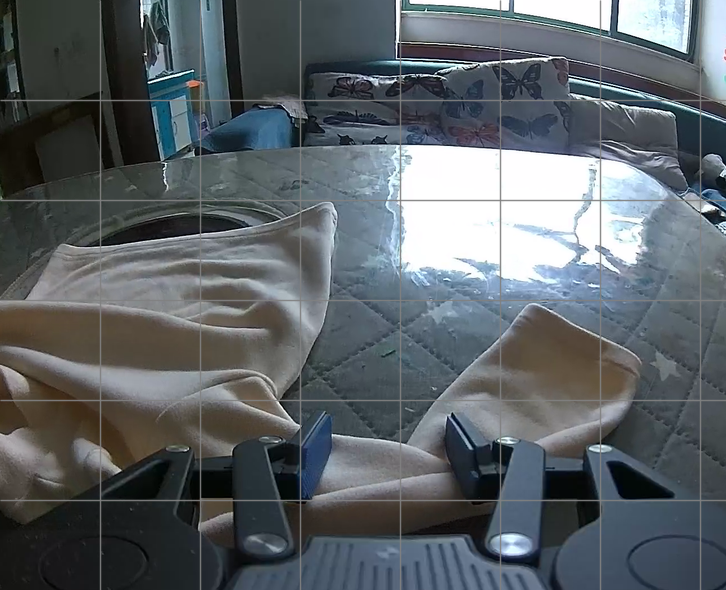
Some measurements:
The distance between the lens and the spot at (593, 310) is 0.25 metres.
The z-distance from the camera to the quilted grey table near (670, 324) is 0.23 metres.
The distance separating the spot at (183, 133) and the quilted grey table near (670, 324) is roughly 3.70 metres.
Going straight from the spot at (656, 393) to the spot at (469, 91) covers 1.69 metres.
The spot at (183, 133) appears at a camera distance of 3.17 metres.
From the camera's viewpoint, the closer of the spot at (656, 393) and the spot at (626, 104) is the spot at (656, 393).
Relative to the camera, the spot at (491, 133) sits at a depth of 1.61 metres.
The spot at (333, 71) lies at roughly 1.78 metres from the camera.
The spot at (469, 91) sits 1.58 metres from the camera.
